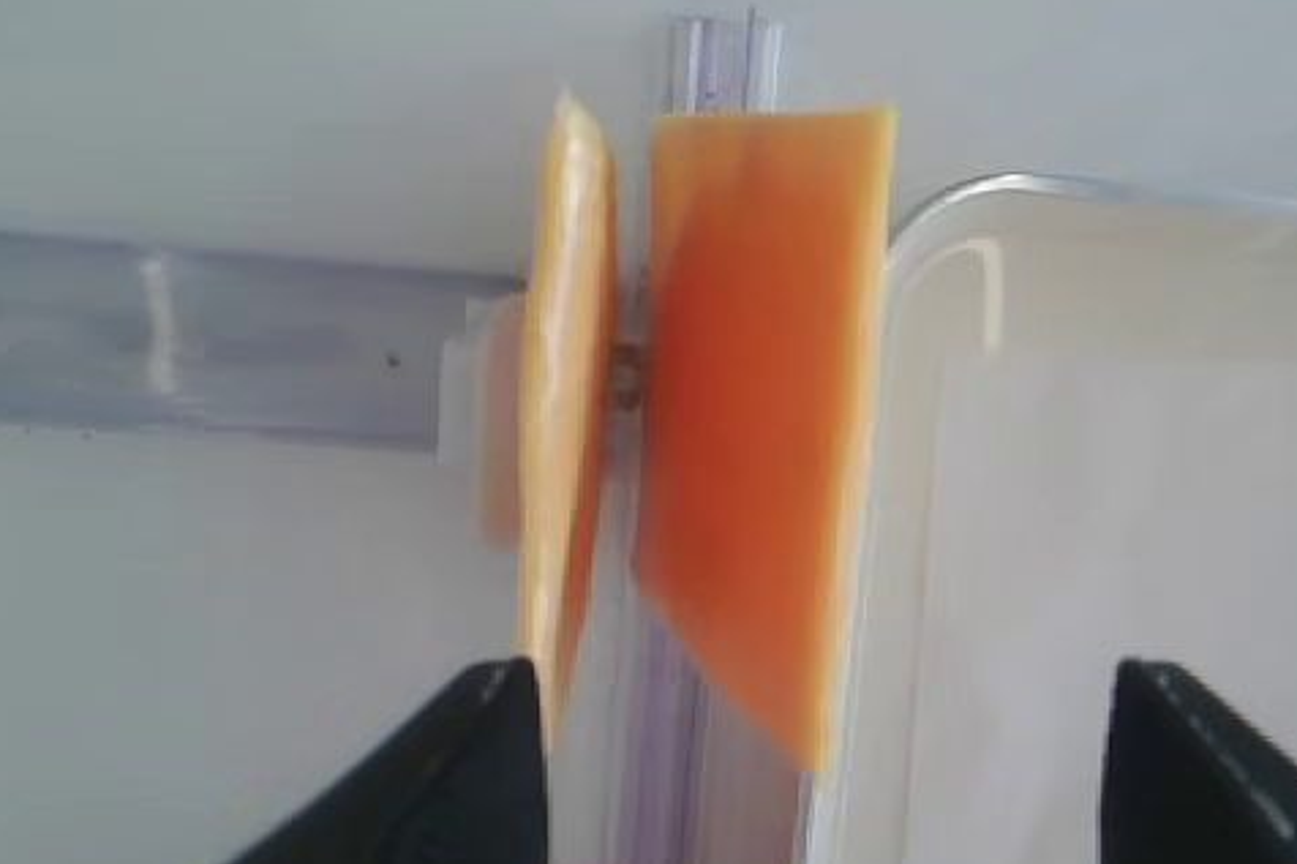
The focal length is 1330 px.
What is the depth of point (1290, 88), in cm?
25.9
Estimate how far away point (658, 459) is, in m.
0.23
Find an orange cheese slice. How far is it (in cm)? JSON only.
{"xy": [769, 205], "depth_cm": 18.9}
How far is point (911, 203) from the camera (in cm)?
25.7
